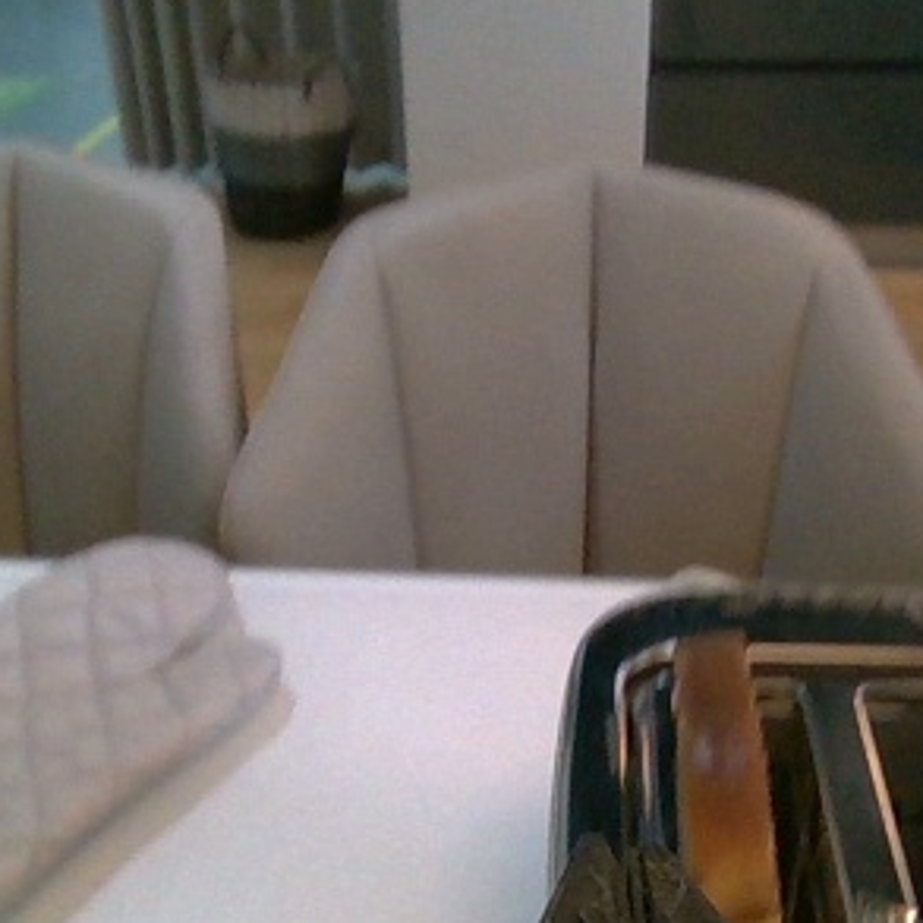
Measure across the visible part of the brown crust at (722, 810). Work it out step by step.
Real size ~ 2.0 cm
Edges: (682, 814), (769, 807)
Size in the image = sqrt((769 - 682)**2 + (814 - 807)**2) = 87 px
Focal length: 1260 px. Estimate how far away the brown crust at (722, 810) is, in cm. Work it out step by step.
Depth = focal length * real size / size in the image = 1260 * 2.0 / 87 = 29.0 cm
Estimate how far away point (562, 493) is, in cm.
90.1
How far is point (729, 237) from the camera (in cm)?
85.8
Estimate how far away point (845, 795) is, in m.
0.335
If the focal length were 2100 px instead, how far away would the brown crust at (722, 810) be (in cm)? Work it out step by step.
Depth = focal length * real size / size in the image = 2100 * 2.0 / 87 = 48.3 cm
